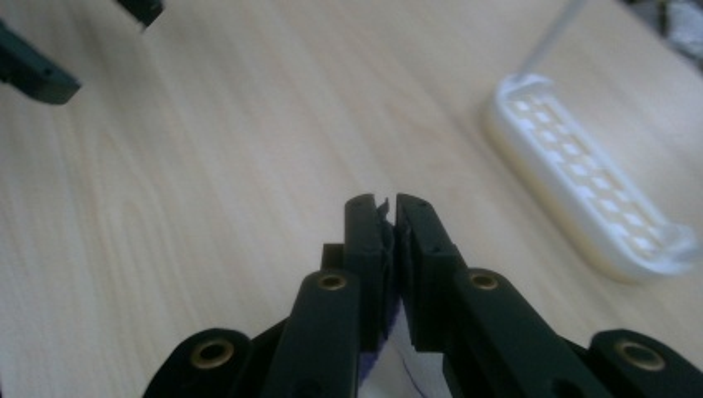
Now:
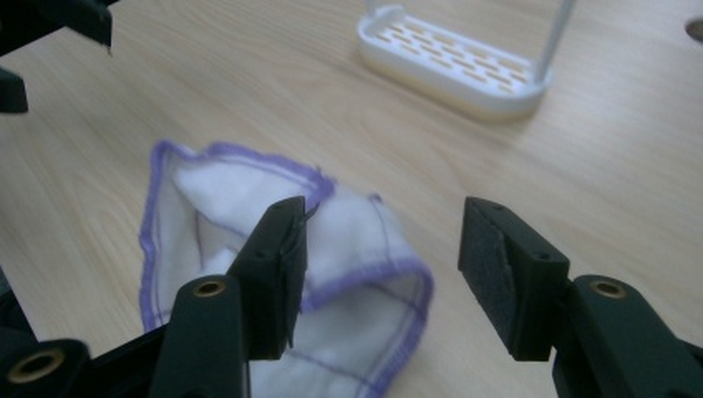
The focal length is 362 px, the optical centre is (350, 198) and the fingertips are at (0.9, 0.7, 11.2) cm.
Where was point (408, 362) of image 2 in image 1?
out of view
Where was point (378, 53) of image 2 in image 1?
[508, 129]
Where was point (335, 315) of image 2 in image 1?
out of view
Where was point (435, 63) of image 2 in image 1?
[564, 172]
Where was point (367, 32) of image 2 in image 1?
[507, 98]
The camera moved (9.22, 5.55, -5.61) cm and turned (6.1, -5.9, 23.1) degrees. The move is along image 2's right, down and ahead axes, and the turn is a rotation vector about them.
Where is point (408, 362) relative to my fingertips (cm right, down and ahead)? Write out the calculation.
In image 1: out of view, so can't triangulate
Estimated depth ≈ 18.2 cm
Right of the camera = (x − centre x) × depth / focal length = (408 − 350) × 18.2 / 362 = 2.9 cm
Down from the camera = (y − centre y) × depth / focal length = (362 − 198) × 18.2 / 362 = 8.2 cm
Offset = (right, down, depth) − fingertips = (2.9, 8.2, 18.2) − (0.9, 0.7, 11.2) = (2.0, 7.5, 7.0) cm
If I closed now, would that point be between the fingertips? no
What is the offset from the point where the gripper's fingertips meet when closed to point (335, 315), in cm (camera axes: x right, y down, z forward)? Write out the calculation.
In image 1: out of view, so can't triangulate
Estimated depth ≈ 17.4 cm
Right of the camera = (x − centre x) × depth / focal length = (335 − 350) × 17.4 / 362 = -0.7 cm
Down from the camera = (y − centre y) × depth / focal length = (315 − 198) × 17.4 / 362 = 5.6 cm
Offset = (right, down, depth) − fingertips = (-0.7, 5.6, 17.4) − (0.9, 0.7, 11.2) = (-1.6, 4.9, 6.2) cm
If I closed now, would that point be between the fingertips? no
